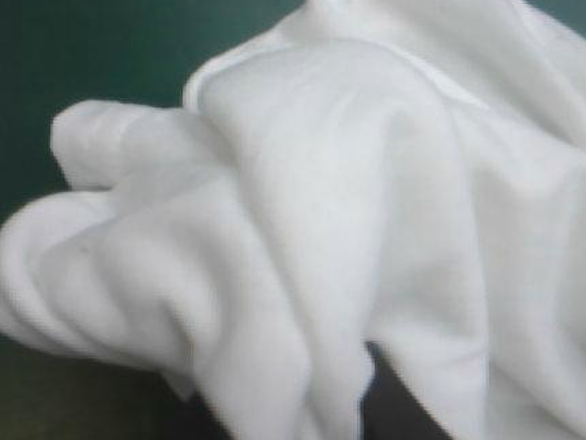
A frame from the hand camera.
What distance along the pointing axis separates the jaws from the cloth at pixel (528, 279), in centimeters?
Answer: 2.1
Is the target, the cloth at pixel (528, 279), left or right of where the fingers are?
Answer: right
